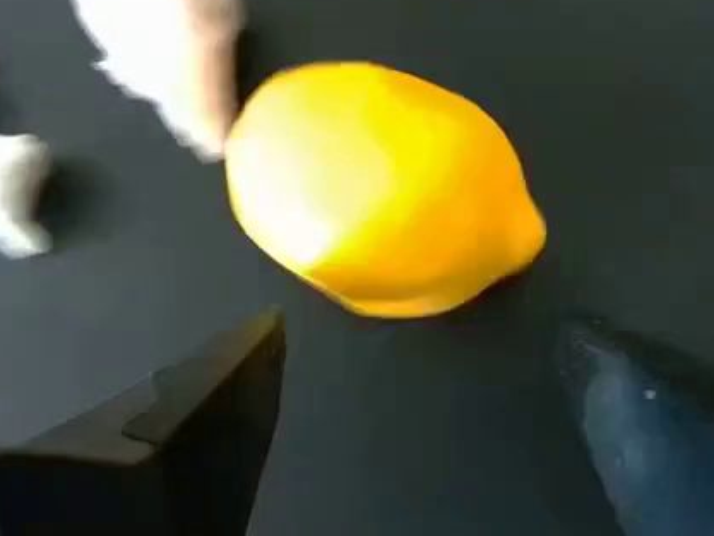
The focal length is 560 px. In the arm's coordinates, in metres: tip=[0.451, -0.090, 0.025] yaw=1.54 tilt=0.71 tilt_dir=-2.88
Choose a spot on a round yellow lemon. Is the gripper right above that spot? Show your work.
Round yellow lemon: pixel (382, 190)
Spot straight below the gripper: (442, 346)
Offset right in the picture ≈ -0.003 m
Offset up in the picture ≈ 0.021 m
Picture right, in the arm's axes = (cos(yaw), sin(yaw)) = (cos(1.54), sin(1.54)) = (0.031, 1.000)
Picture up, in the arm's axes = (-sin(yaw), cos(yaw)) = (-1.000, 0.031)
Move = offset right * picture right + offset up * picture up = -0.003 * (0.031, 1.000) + 0.021 * (-1.000, 0.031) = (-0.021, -0.002) m
Target = tip + move = (0.451, -0.090) + (-0.021, -0.002) = (0.430, -0.092) m
Length of the move = sqrt((-0.021)^2 + (-0.002)^2) = 0.021 m
Lined up (within 0.02 m)? 0.021 >= 0.02, so no
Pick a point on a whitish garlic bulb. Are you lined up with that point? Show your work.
Whitish garlic bulb: pixel (172, 31)
Spot straight below the gripper: (442, 346)
Offset right in the picture ≈ -0.066 m
Offset up in the picture ≈ 0.083 m
Picture right, in the arm's axes = (cos(yaw), sin(yaw)) = (cos(1.54), sin(1.54)) = (0.031, 1.000)
Picture up, in the arm's axes = (-sin(yaw), cos(yaw)) = (-1.000, 0.031)
Move = offset right * picture right + offset up * picture up = -0.066 * (0.031, 1.000) + 0.083 * (-1.000, 0.031) = (-0.085, -0.063) m
Target = tip + move = (0.451, -0.090) + (-0.085, -0.063) = (0.366, -0.153) m
Length of the move = sqrt((-0.085)^2 + (-0.063)^2) = 0.106 m
Lined up (within 0.02 m)? 0.106 >= 0.02, so no
